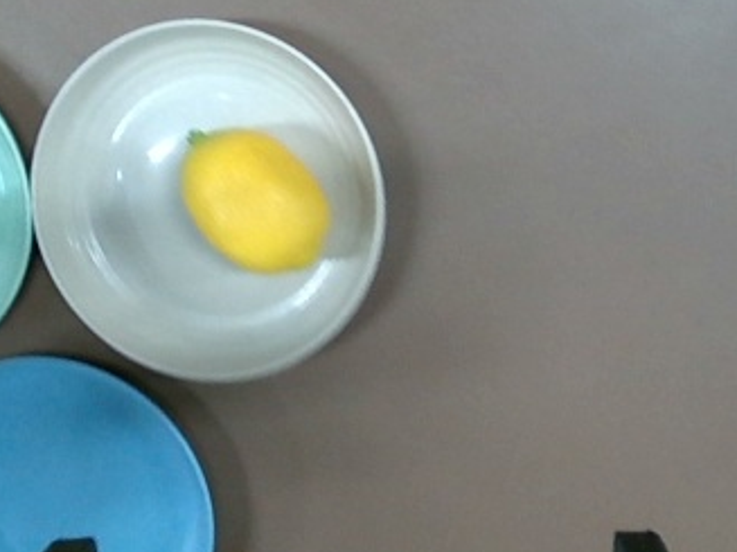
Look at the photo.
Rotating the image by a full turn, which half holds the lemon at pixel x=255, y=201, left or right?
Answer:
Left.
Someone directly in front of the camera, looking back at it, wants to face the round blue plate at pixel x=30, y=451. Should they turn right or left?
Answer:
Right.
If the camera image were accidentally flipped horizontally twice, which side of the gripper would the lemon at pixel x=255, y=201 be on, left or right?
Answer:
Left.
